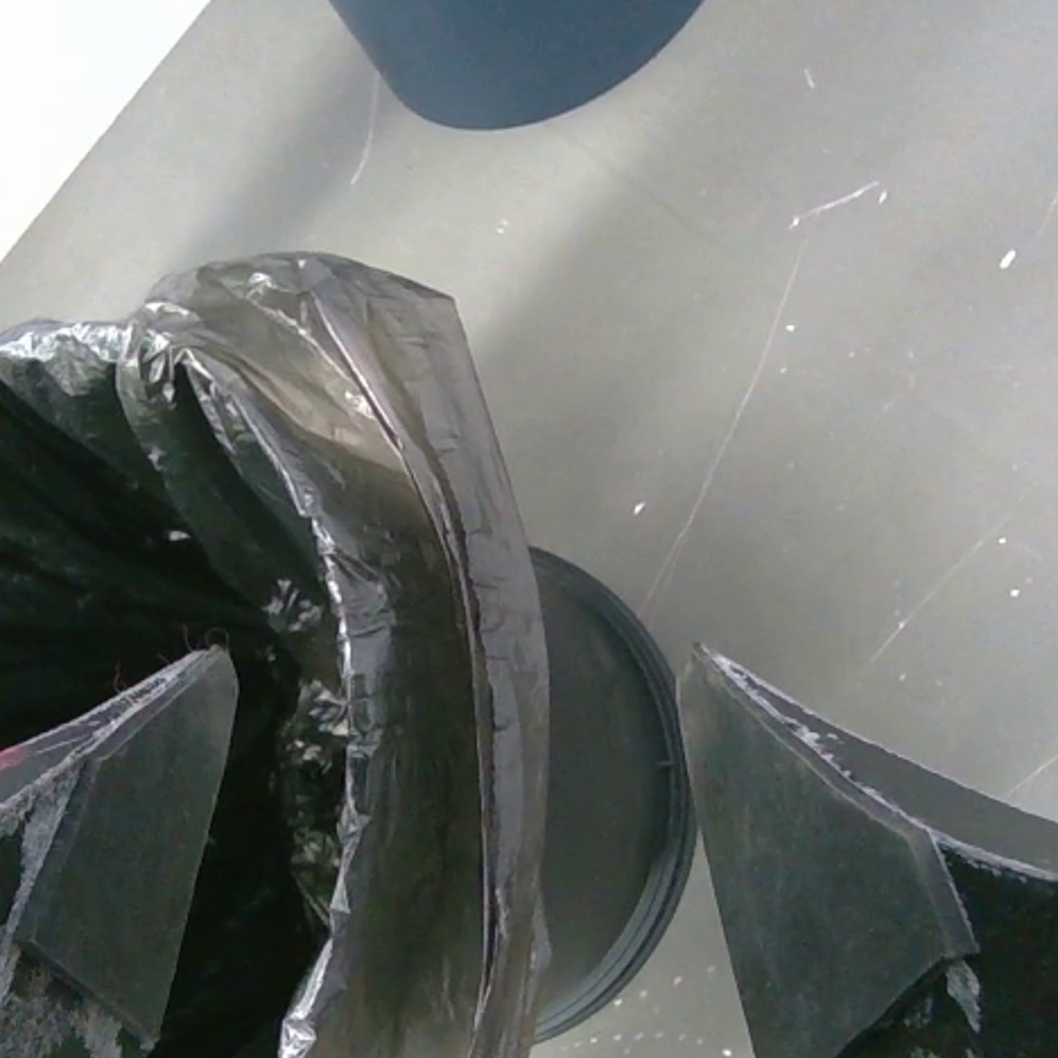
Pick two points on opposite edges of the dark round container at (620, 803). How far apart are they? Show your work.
Actual size ≈ 17.0 cm
Edges: (612, 592), (617, 990)
Size in the image = √((617 - 612)² + (990 - 592)²) = 398 px
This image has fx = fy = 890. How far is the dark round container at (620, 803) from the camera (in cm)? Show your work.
Distance from the camera = focal length × actual size / size in the image = 890 × 17.0 / 398 = 38.0 cm
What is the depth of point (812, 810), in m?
0.09
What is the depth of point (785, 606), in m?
0.38
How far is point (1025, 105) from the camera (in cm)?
38.4
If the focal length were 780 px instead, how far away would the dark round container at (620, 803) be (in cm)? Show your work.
Distance from the camera = focal length × actual size / size in the image = 780 × 17.0 / 398 = 33.3 cm
